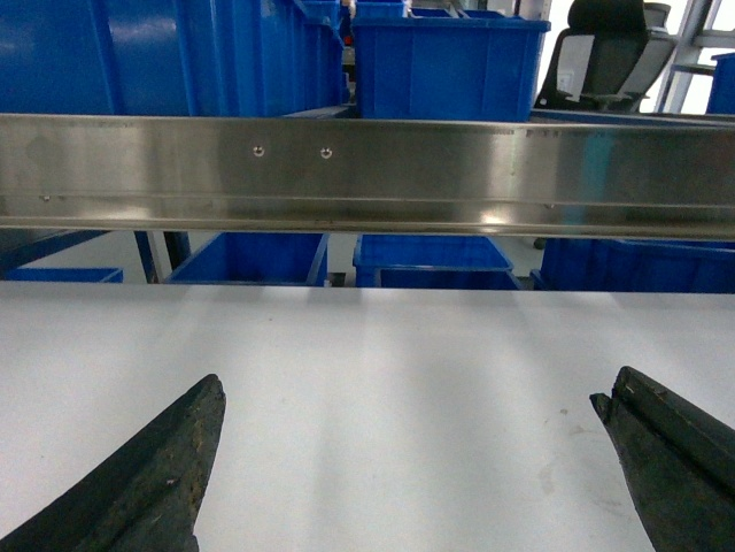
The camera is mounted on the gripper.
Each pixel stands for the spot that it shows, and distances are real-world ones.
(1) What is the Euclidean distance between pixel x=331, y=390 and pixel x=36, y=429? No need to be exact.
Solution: Roughly 22 centimetres.
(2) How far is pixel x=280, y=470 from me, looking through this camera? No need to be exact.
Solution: The depth is 31 centimetres.
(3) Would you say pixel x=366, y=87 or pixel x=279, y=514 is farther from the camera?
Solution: That's pixel x=366, y=87.
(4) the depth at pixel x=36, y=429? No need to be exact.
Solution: The depth is 34 centimetres.
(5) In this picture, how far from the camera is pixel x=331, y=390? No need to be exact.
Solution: The camera is 38 centimetres from pixel x=331, y=390.
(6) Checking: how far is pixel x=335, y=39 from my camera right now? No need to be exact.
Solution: Somewhere near 86 centimetres.
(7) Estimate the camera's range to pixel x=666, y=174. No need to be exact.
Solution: 41 centimetres.
